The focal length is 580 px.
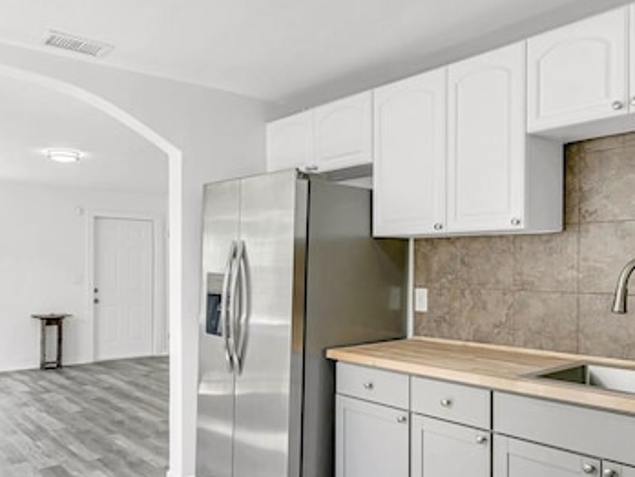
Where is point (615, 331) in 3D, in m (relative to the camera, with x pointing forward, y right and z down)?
(2.46, 1.27, 0.40)

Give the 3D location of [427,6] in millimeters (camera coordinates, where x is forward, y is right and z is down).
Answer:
(2552, 475, -992)

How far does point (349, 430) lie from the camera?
2.79 m

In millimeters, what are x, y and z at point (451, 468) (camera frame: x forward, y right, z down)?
(2316, 540, 928)

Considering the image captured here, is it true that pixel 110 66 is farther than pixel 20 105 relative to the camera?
No

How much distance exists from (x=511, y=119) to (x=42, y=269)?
7.00 m

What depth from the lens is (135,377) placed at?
7.05 m

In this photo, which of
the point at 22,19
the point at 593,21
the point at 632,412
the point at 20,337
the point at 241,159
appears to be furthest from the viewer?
the point at 20,337

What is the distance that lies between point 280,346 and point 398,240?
0.95 m

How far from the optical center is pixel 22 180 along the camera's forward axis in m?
7.41

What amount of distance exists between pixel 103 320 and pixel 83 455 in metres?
4.35

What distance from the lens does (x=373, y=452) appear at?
2657mm

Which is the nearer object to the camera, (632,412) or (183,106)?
(632,412)

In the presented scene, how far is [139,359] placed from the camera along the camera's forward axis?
8382 millimetres

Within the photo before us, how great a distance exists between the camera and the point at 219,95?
3.69 meters

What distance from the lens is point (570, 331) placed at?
2620 millimetres

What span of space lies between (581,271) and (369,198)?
1.10 metres

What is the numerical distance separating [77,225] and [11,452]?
4392 mm

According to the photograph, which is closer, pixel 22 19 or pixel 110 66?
pixel 22 19

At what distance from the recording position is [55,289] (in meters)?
7.86

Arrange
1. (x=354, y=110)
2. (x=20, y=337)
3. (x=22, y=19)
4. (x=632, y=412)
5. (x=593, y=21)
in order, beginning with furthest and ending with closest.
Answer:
(x=20, y=337)
(x=354, y=110)
(x=22, y=19)
(x=593, y=21)
(x=632, y=412)

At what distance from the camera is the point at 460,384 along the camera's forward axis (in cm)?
231

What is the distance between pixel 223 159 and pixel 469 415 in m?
2.20
